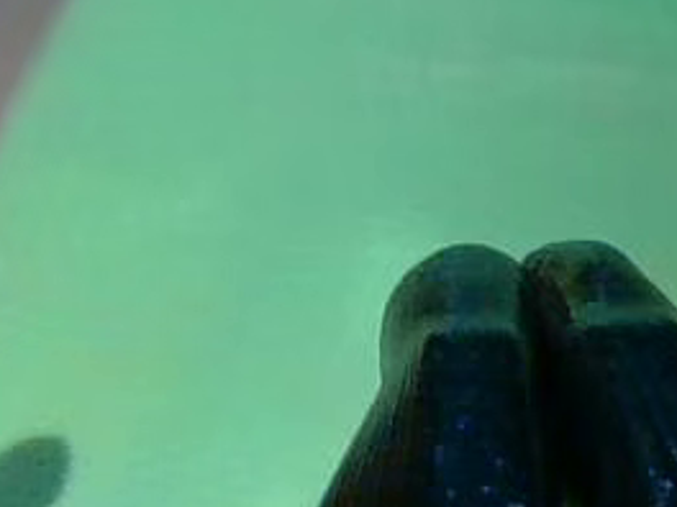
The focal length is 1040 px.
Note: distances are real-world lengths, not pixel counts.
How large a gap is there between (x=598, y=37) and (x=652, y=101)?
0.054 ft

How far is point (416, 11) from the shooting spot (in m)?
0.184

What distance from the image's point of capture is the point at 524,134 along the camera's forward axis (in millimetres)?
168

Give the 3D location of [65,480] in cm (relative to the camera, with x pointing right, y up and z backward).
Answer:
(-3.9, -3.3, -15.4)

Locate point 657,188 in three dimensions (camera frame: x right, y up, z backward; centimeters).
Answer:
(5.0, 1.0, -15.7)

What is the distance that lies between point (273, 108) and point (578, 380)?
0.380 feet

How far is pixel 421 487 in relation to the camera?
63mm

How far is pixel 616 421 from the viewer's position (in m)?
0.067

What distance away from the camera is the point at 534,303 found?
85 millimetres

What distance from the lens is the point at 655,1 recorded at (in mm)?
175

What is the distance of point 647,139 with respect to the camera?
0.162 metres

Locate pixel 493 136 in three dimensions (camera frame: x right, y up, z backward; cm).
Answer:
(2.6, 1.9, -16.9)

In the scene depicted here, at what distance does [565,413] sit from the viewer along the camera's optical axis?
74 mm

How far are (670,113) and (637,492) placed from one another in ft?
0.370

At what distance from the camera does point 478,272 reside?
0.276 ft
